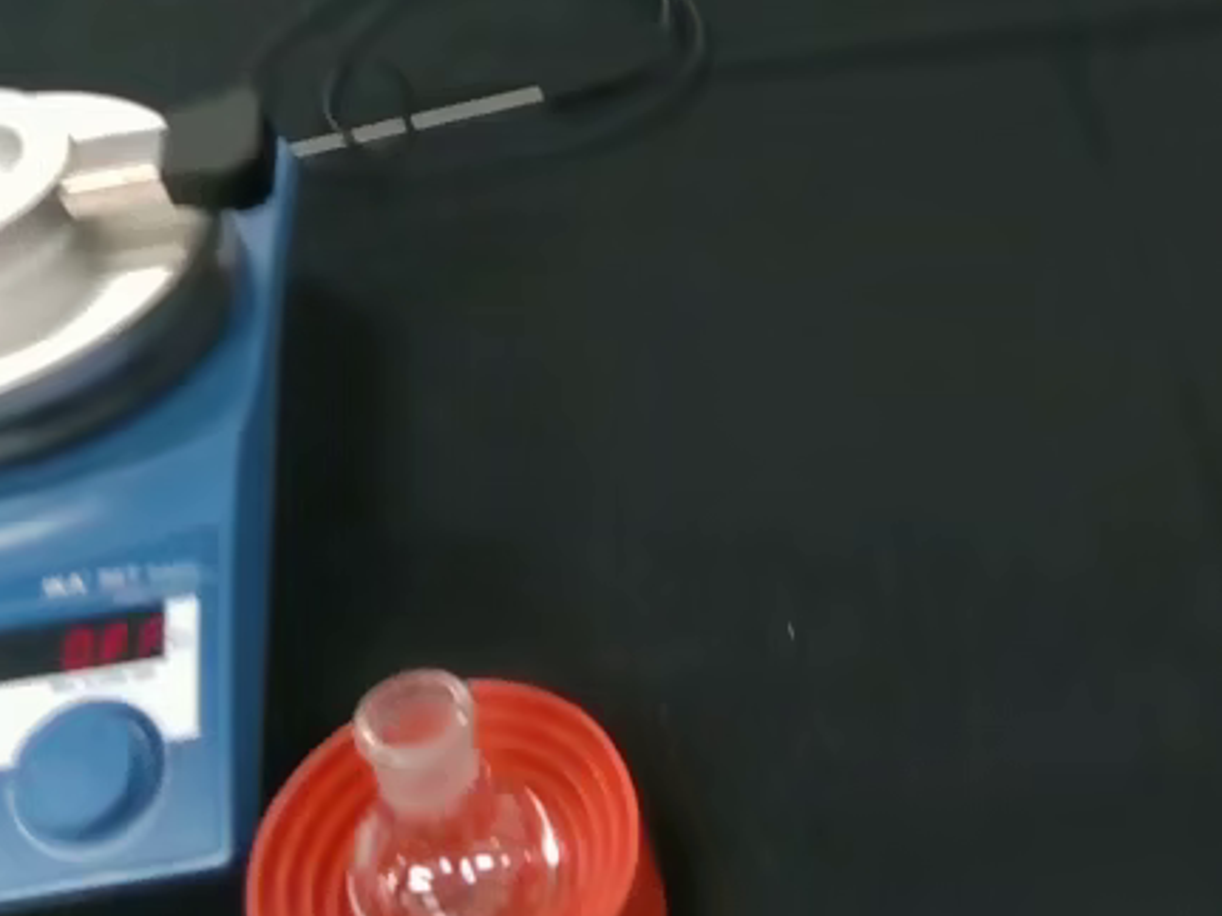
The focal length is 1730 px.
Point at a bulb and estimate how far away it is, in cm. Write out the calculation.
Pixel: (452, 863)
Opposite edges: (363, 819), (550, 826)
Size in the image = sqrt((550 - 363)^2 + (826 - 819)^2) = 187 px
Actual size: about 4.4 cm
Distance from the camera = focal length * actual size / size in the image = 1730 * 4.4 / 187 = 40.7 cm
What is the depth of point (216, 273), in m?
0.543
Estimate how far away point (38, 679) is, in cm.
47.0
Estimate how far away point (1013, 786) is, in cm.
47.9
